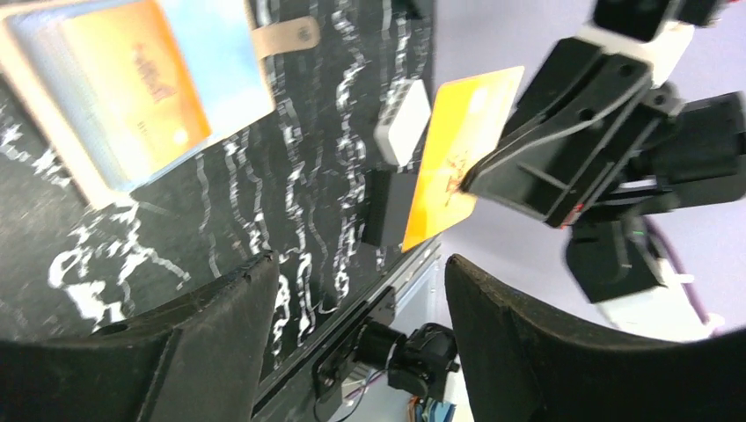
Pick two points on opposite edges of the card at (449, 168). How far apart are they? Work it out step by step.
Physical size ≈ 8.0 cm
Edge pixels: (424, 240), (483, 75)
Apparent size = √((483 - 424)² + (240 - 75)²) = 175 px
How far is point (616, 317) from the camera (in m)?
0.315
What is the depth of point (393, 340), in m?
0.514
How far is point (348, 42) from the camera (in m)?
0.399
